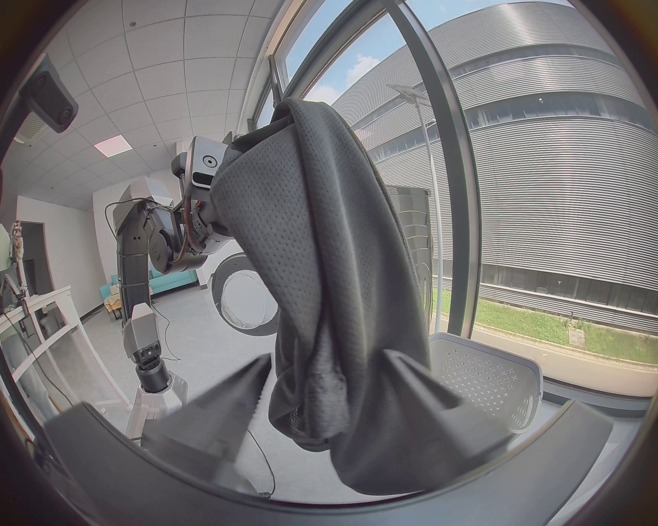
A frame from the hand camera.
Comparing point (244, 317) and point (416, 251), the smaller distance from the camera belongs to point (416, 251).
A straight line from point (243, 298) to point (473, 378) would be 103 cm long.
From the viewpoint of this photo, point (243, 298) is 87 cm away.
The distance from the camera to point (225, 110) is 215 cm.
Depth-wise, of point (221, 125) and point (473, 378), the nearer is point (473, 378).
The distance from the camera to point (450, 128) comes out to 40 cm.
As the crow flies, point (450, 128) to point (221, 125) is 384 cm.
